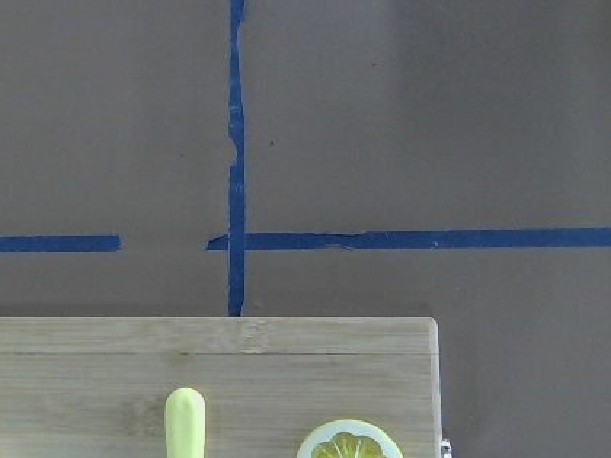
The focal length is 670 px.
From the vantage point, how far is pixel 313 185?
1.275 feet

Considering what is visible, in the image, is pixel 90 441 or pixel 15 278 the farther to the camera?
pixel 15 278

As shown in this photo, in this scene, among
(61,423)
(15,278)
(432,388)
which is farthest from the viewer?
(15,278)

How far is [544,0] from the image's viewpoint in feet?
1.236

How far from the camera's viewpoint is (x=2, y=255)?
16.23 inches

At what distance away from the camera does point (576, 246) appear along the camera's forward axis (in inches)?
14.54

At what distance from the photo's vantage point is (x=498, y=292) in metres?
0.373

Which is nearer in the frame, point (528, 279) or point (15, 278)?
point (528, 279)

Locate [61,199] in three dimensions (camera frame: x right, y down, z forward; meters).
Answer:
(-0.151, -0.018, 0.409)

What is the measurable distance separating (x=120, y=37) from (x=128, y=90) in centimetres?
3.5

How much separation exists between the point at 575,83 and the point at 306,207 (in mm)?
162

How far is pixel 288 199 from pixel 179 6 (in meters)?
0.138

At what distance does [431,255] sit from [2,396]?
0.261 m

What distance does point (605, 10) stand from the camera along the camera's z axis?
14.66 inches

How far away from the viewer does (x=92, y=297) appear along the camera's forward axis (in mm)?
403

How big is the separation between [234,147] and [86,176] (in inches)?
3.75

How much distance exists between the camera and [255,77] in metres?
0.396

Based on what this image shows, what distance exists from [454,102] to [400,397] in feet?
0.540

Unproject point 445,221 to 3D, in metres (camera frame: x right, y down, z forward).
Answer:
(0.078, -0.004, 0.378)

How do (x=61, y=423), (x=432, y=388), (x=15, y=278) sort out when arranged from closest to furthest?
(x=432, y=388) < (x=61, y=423) < (x=15, y=278)

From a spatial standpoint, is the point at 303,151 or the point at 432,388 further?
the point at 303,151

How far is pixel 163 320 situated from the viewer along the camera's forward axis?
1.247ft

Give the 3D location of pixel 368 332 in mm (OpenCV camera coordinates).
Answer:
(34, 55, 365)
